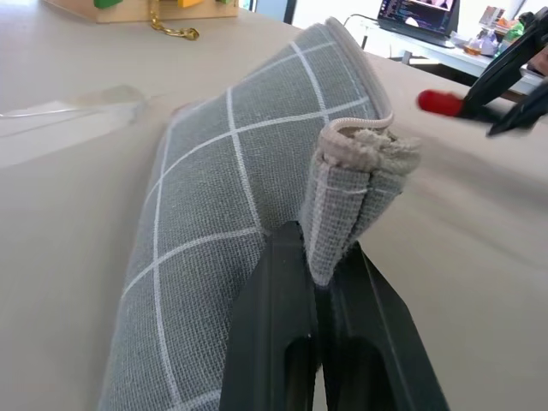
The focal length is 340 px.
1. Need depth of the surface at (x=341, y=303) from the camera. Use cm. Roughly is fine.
6 centimetres
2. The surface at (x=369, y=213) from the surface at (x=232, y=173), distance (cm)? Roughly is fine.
6 centimetres
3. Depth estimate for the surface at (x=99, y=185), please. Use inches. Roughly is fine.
7 inches
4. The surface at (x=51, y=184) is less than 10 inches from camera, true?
yep
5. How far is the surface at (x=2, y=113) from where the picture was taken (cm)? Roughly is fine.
22 centimetres
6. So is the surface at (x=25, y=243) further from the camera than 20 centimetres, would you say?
nope
